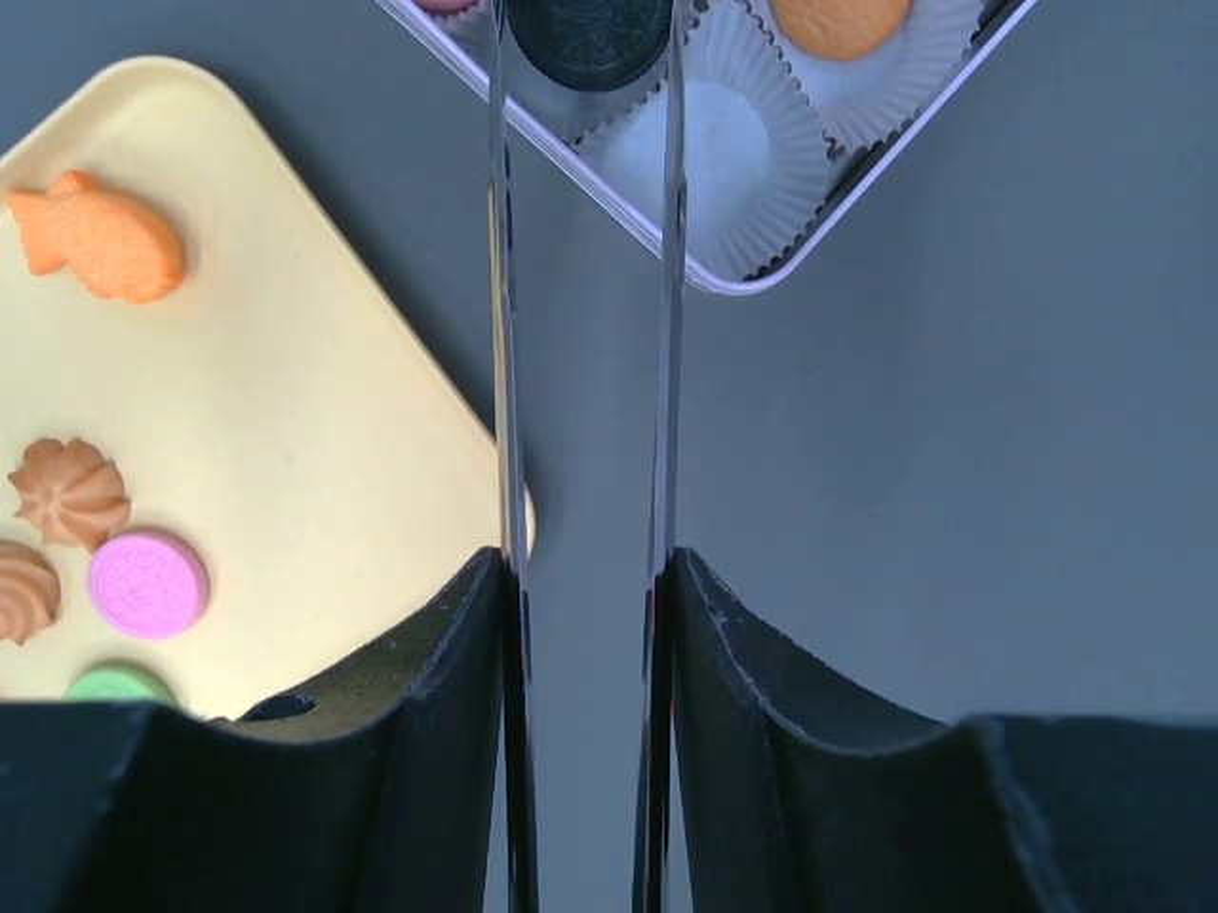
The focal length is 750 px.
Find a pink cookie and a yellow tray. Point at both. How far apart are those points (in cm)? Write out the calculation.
Pink cookie: pixel (149, 588), depth ≈ 28.6 cm
Yellow tray: pixel (280, 427), depth ≈ 27.8 cm
Difference in the image plane ≈ 8.3 cm
Depth difference = 28.6 - 27.8 = 0.8 cm
Total distance = √(difference in the image plane² + depth difference²) = √(8.3² + 0.8²) = 8.3 cm
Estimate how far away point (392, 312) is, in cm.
25.8
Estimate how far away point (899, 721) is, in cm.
6.9
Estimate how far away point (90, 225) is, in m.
0.247
